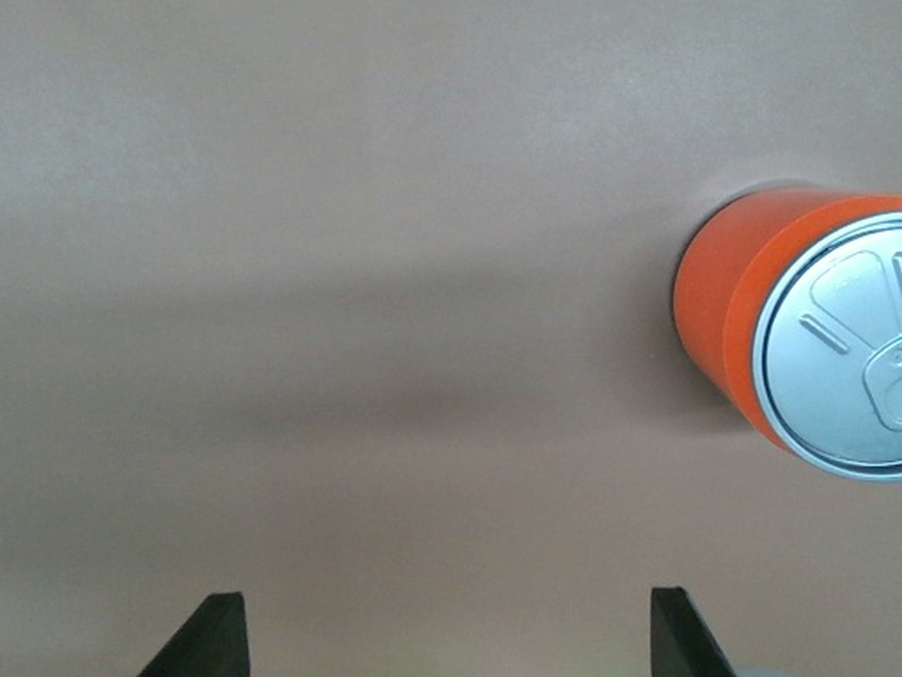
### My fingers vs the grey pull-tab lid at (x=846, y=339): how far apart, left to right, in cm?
The sideways correction needed to align the end effector with the grey pull-tab lid at (x=846, y=339) is 22.2 cm to the right.

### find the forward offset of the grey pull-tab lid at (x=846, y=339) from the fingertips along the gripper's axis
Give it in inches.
The along-axis distance from the fingertips to the grey pull-tab lid at (x=846, y=339) works out to 9.7 in.

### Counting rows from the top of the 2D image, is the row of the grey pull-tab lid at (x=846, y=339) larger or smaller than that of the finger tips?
The row number is smaller for the grey pull-tab lid at (x=846, y=339).

